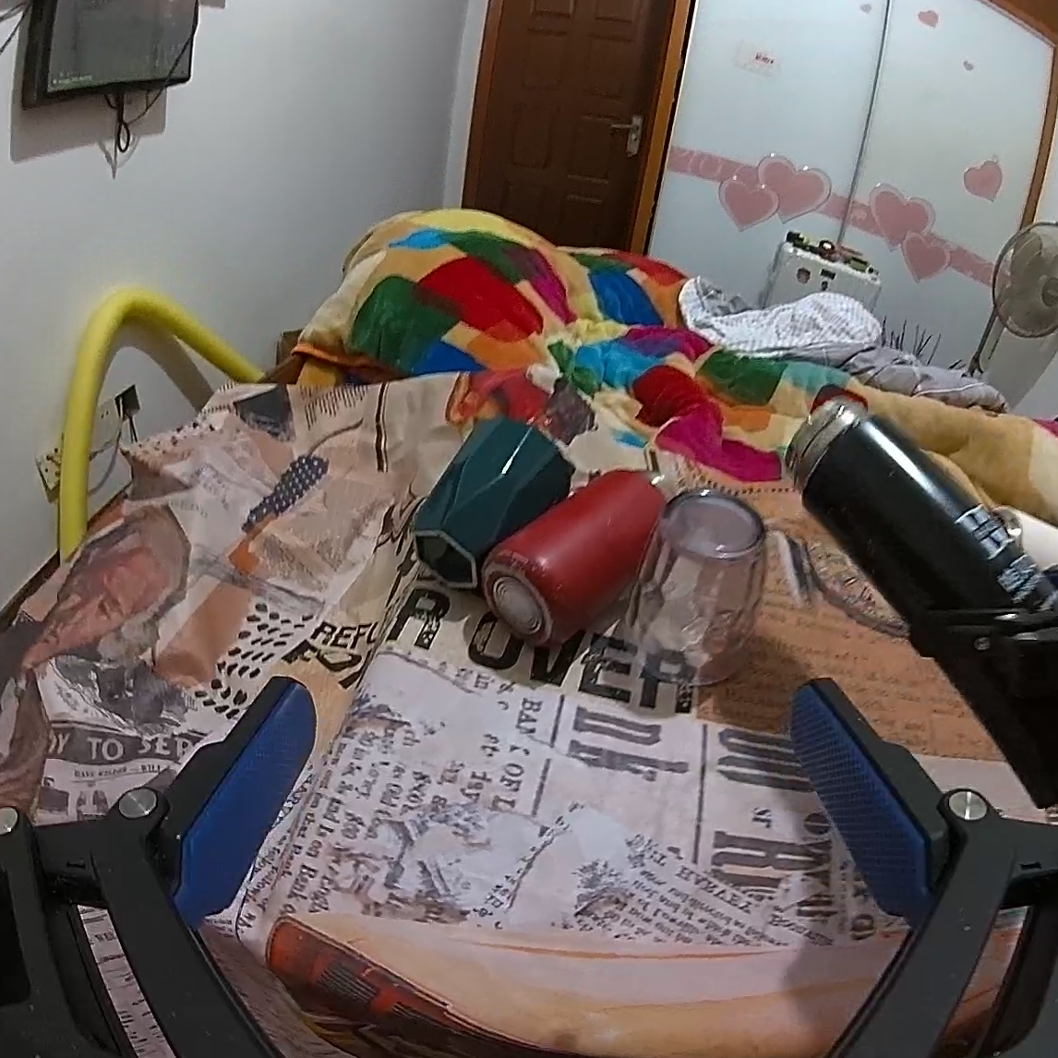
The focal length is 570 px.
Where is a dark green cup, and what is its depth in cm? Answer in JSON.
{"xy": [506, 474], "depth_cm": 31.3}
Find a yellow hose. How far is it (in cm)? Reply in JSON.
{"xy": [132, 304], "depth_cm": 89.3}
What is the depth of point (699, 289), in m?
1.030
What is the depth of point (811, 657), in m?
0.311
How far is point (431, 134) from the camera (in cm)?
213.6
